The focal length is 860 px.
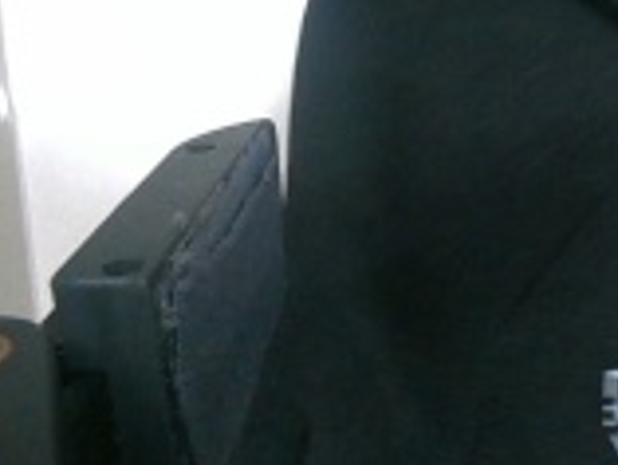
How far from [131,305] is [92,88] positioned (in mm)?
97

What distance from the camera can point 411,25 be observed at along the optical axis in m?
0.156

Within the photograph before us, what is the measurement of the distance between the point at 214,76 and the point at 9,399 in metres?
0.101

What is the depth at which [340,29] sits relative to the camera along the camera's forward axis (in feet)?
0.517

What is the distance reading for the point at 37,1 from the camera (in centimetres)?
16.6

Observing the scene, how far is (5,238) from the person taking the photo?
16.2 centimetres

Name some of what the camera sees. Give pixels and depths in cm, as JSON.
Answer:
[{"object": "glove", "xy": [549, 238], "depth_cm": 15.0}]

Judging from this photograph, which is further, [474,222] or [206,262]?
[474,222]

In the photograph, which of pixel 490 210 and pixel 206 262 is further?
pixel 490 210

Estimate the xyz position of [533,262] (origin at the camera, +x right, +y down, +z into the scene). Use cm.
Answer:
(4.1, 0.5, 15.0)

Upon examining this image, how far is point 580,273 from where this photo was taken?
14.8cm

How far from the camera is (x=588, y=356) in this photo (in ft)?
0.468

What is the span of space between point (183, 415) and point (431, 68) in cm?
9.3

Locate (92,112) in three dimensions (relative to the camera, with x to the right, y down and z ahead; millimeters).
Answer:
(-37, -22, 163)

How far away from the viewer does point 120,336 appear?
0.250 ft

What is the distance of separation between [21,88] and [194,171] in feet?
0.272

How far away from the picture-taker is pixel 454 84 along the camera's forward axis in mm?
153
